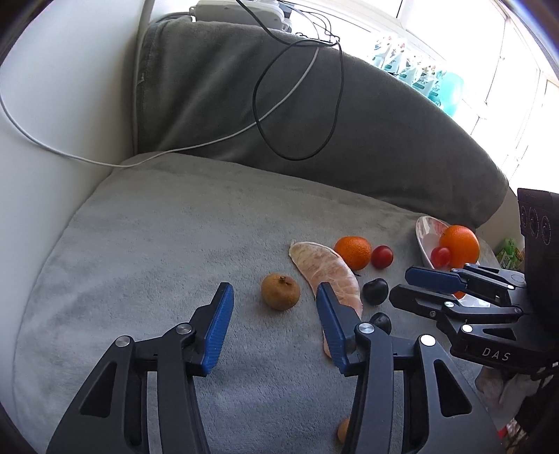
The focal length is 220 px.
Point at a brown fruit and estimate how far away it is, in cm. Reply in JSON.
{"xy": [280, 291], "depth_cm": 14.5}
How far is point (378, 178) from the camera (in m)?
0.326
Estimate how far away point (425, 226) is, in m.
0.268
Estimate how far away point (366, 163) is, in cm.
30.6
